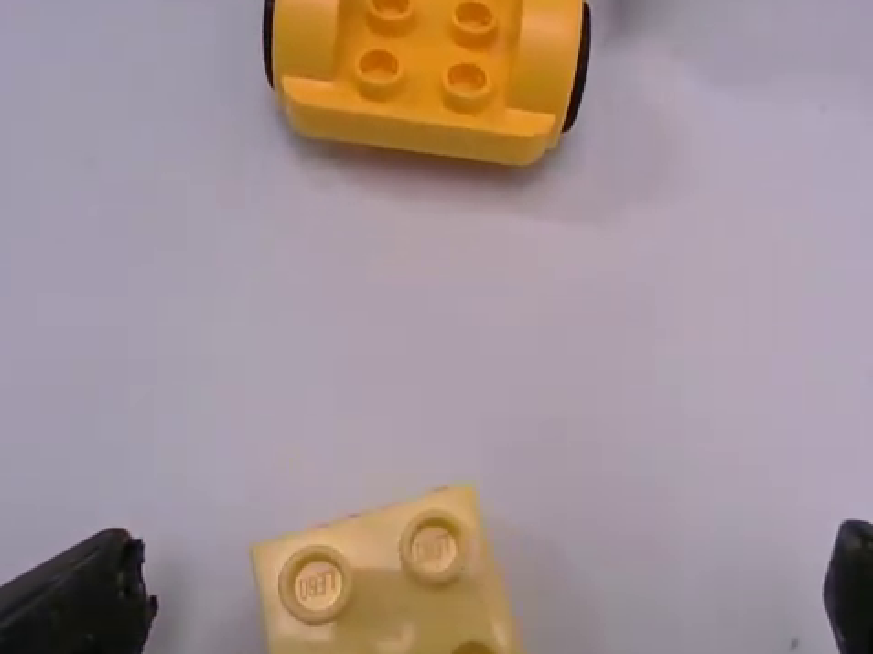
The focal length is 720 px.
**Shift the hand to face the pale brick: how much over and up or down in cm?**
Left: 1.3 cm, then down: 0.4 cm.

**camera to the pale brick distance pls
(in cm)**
Approx. 9.6 cm.

